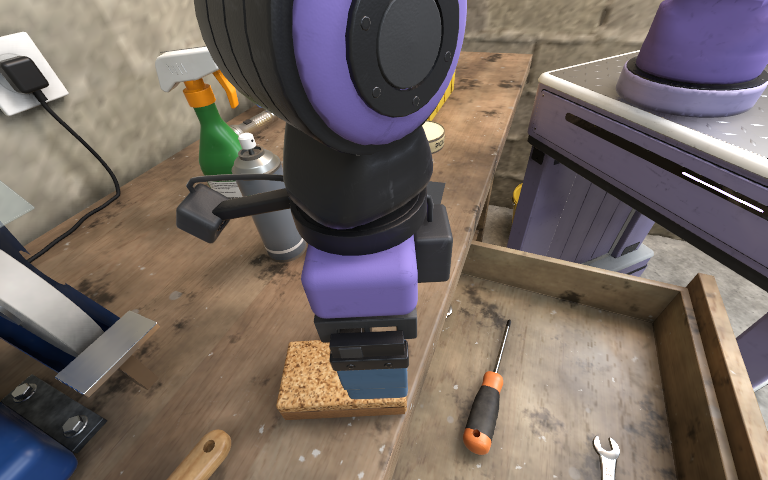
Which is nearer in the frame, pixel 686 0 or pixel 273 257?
pixel 273 257

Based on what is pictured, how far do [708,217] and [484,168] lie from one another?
319mm

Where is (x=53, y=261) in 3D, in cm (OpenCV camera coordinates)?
(-46.8, 3.0, 47.5)

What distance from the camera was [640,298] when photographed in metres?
0.49

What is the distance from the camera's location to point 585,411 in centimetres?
43.2

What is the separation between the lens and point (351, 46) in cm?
8.7

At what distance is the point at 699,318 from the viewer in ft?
1.39

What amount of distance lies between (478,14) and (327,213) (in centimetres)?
153.5

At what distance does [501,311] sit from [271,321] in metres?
0.36

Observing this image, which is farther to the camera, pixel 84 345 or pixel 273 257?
pixel 273 257

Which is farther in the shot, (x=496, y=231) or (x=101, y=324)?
(x=496, y=231)

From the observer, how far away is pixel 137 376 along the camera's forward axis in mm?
274

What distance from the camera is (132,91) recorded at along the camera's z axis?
1.986 feet

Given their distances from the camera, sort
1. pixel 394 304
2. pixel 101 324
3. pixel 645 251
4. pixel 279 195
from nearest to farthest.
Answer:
pixel 394 304
pixel 279 195
pixel 101 324
pixel 645 251

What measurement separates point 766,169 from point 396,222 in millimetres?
534

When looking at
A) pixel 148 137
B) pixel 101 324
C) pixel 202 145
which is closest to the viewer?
pixel 101 324

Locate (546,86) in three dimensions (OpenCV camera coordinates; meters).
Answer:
(0.328, -0.309, 0.676)

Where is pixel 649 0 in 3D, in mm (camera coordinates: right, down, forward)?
(885, -799, 1118)

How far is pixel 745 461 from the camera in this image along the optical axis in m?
0.31

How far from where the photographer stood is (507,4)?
4.179 ft

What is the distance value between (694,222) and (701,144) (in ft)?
0.37

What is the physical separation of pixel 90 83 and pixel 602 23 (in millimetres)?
1521

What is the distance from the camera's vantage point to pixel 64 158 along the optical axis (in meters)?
0.54
